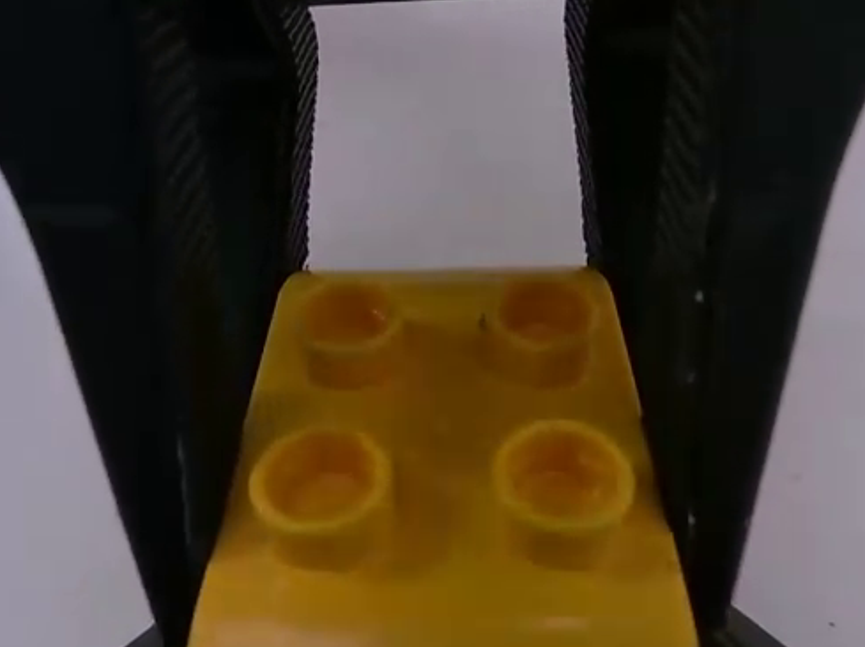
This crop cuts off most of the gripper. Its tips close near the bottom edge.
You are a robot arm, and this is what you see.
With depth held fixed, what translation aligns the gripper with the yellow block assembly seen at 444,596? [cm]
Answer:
Slide 0.1 cm left and 3.3 cm up.
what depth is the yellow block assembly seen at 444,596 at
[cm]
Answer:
Close to 5.4 cm.
